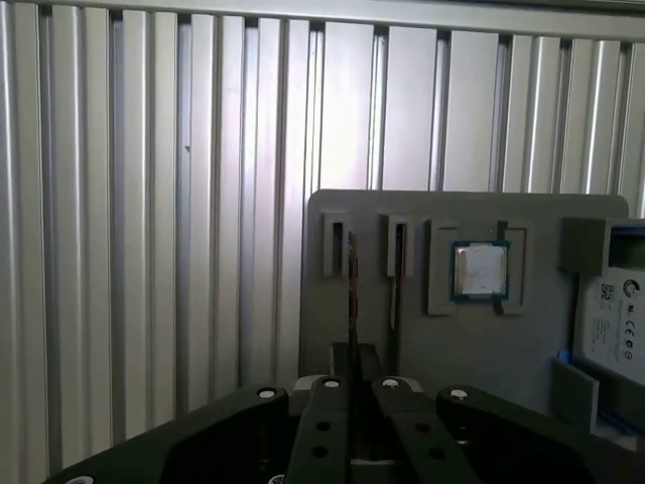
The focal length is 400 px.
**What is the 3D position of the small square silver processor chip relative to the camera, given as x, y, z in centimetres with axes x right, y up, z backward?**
9.3, -0.9, -23.6

